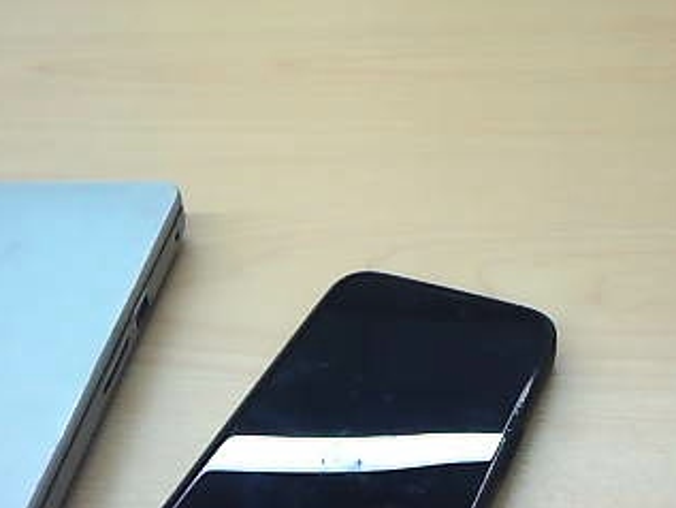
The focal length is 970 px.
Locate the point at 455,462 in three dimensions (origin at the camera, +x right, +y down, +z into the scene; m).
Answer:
(0.033, 0.057, 0.271)

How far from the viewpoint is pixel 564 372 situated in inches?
12.29

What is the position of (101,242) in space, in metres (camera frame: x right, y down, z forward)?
(-0.086, -0.004, 0.358)

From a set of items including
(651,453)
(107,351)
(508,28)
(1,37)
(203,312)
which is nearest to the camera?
(651,453)

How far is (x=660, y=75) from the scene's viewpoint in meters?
0.473

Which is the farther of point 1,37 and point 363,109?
point 1,37

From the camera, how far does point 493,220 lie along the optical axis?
0.384 m

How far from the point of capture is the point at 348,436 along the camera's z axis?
0.283 meters

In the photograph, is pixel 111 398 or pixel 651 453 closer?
pixel 651 453

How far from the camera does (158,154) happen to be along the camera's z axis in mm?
452

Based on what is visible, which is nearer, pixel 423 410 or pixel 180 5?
pixel 423 410

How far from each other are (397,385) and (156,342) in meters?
0.094

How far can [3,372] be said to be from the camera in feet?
1.002

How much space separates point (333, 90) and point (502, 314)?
208 mm

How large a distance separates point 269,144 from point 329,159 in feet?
0.109

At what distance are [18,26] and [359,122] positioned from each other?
0.843 feet

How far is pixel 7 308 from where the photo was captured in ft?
1.089

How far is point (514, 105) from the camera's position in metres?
0.461

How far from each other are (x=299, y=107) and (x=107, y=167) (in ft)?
0.321

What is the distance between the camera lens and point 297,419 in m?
0.291

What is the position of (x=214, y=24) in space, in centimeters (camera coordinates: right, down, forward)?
(-7.4, -13.6, 57.3)

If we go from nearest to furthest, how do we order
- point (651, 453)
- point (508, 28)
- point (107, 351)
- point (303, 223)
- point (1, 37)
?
1. point (651, 453)
2. point (107, 351)
3. point (303, 223)
4. point (508, 28)
5. point (1, 37)

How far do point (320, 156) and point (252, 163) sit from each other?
31 mm
